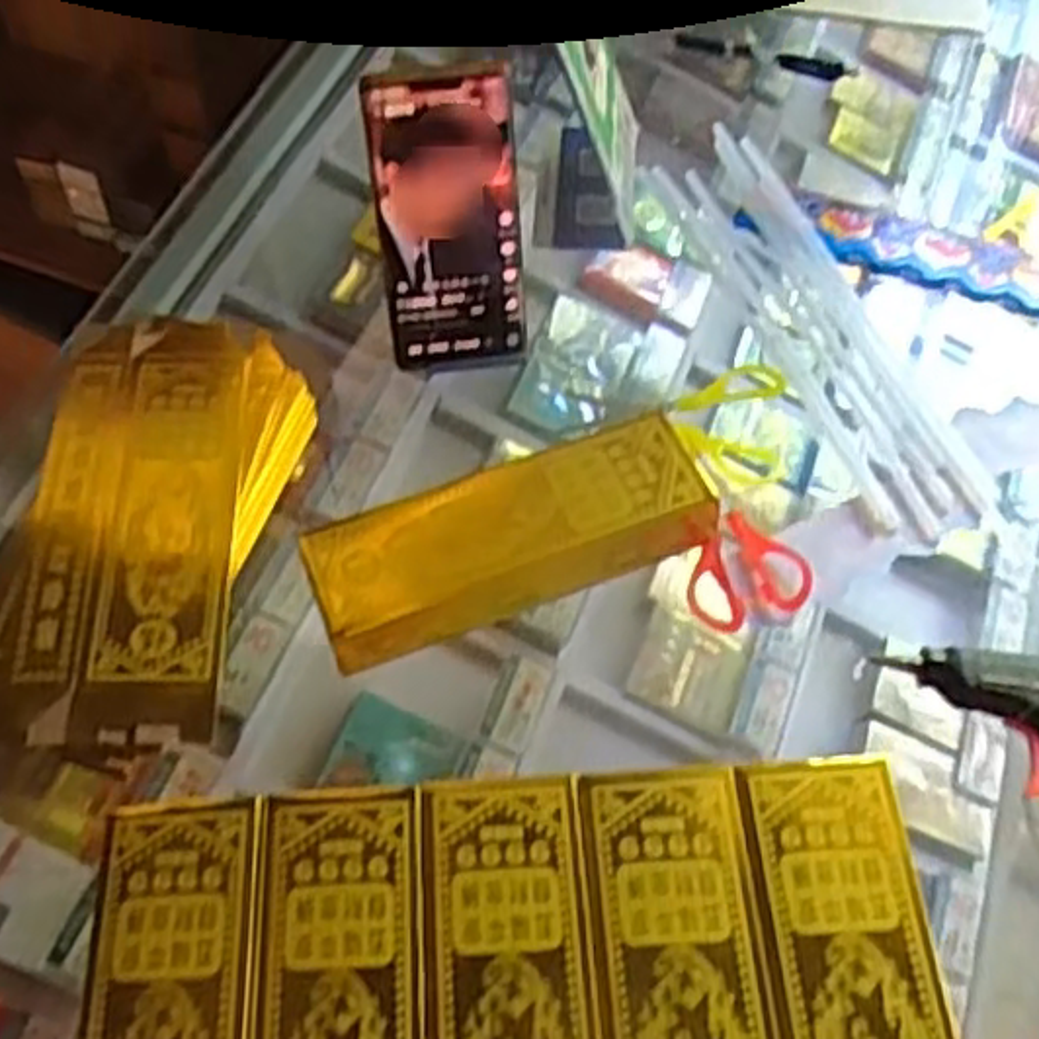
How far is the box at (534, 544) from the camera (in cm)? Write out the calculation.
Opposite edges: (315, 605), (700, 465)
True size parallel to the image plane ≈ 20.0 cm
Size in the image = √((700 - 315)² + (605 - 465)²) = 410 px
Focal length ≈ 1200 px
Depth = focal length × true size / size in the image = 1200 × 20.0 / 410 = 58.5 cm
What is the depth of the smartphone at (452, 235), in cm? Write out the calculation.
Opposite edges: (433, 70), (465, 367)
True size parallel to the image plane ≈ 15.8 cm
Size in the image = √((465 - 433)² + (367 - 70)²) = 299 px
Depth = focal length × true size / size in the image = 1200 × 15.8 / 299 = 63.4 cm
